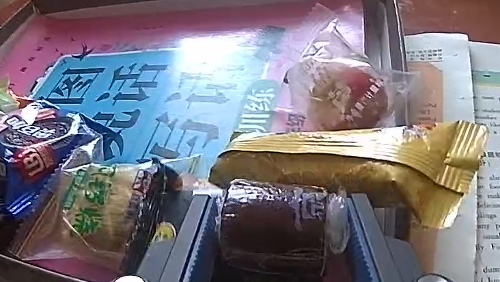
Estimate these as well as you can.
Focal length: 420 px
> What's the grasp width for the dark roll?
2.8 cm
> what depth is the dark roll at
10.6 cm
